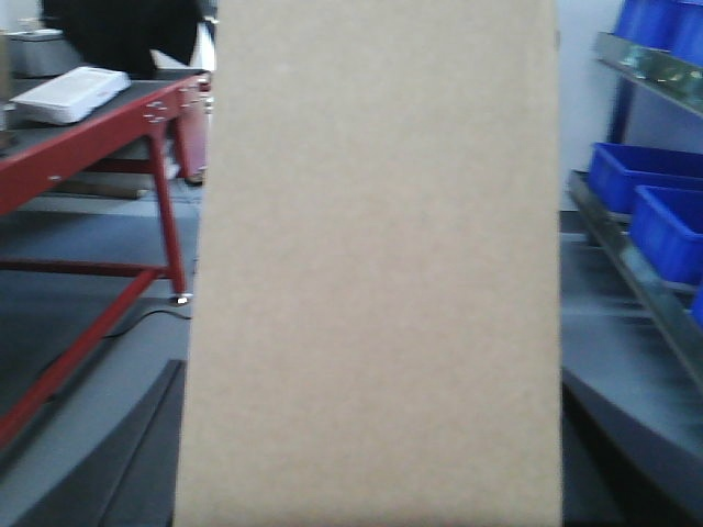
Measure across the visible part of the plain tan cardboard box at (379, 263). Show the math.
Physical size ~ 5.2 cm
Endpoints: (199, 263), (558, 263)
Size in pixels = 558 - 199 = 359 px
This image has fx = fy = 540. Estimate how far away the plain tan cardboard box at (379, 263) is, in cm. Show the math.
Depth = focal length * physical size / size in pixels = 540 * 5.2 / 359 = 7.8 cm
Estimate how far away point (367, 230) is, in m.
0.078
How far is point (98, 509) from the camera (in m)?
0.067
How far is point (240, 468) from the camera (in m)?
0.074
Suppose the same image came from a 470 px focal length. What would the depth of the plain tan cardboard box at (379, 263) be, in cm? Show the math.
Depth = focal length * physical size / size in pixels = 470 * 5.2 / 359 = 6.8 cm
